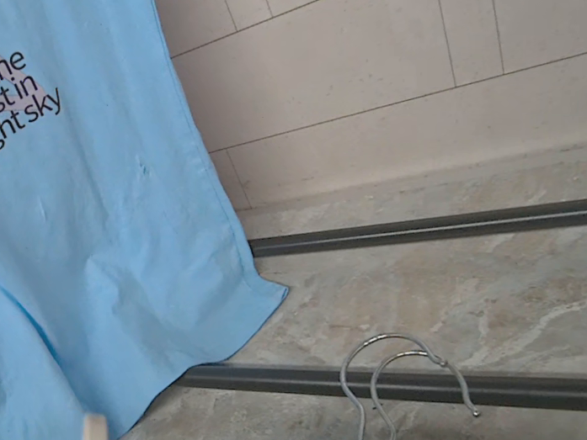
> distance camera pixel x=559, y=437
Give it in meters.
About 0.43 m from the camera.
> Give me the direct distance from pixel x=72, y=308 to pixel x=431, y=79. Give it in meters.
About 0.40 m.
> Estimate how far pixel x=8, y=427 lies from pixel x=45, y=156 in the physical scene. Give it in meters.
It comes to 0.24 m.
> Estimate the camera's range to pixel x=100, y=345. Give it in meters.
0.54 m from the camera.
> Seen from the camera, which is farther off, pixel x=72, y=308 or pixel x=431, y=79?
Pixel x=431, y=79.
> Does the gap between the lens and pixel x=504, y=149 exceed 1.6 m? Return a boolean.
False
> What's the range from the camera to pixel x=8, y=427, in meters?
It's 0.48 m away.
